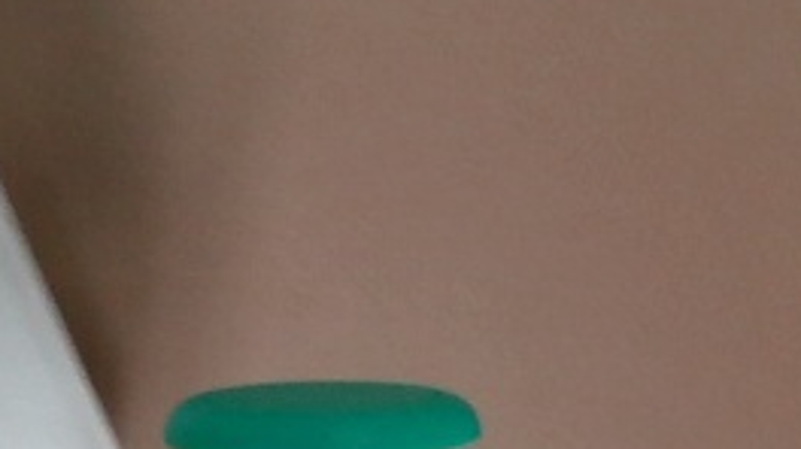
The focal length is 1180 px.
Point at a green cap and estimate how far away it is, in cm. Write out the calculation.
Location: (317, 447)
Endpoints: (174, 447), (459, 447)
Span in pixels = 459 − 174 = 285 px
Real span ≈ 3.5 cm
Depth = focal length × real span / span in pixels = 1180 × 3.5 / 285 = 14.5 cm
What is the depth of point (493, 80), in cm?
39.1
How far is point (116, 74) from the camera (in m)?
0.37
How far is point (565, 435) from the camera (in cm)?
40.3
